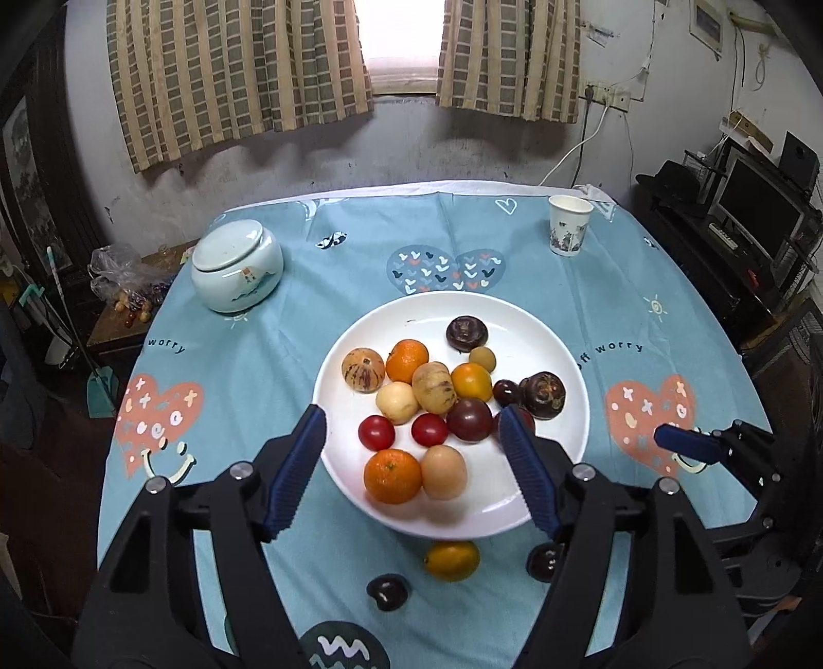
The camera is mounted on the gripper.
Pulled directly away from the camera, would the lidded ceramic jar lead the way ahead of the yellow fruit near <451, 561>?
Answer: yes
If a gripper is opened to exactly fit the lidded ceramic jar and then used on the striped tan melon, would the opening be too wide or too narrow?
Answer: too wide
Shooting from very close at one fixed distance, which of the lidded ceramic jar or the yellow fruit near <451, 561> would need more photos stitched together to cover all of it?
Answer: the lidded ceramic jar
If this photo were rotated 180 degrees, would the paper cup end up left of centre?
Answer: yes
If a vertical crop line were drawn between the striped tan melon and the paper cup, which side, right or left, should you keep to retain the paper cup?
Answer: right
Splitting the picture with one vertical line so the lidded ceramic jar and the small yellow-green fruit near <482, 358> land on different sides, which side gets the lidded ceramic jar: right or left?
Answer: left
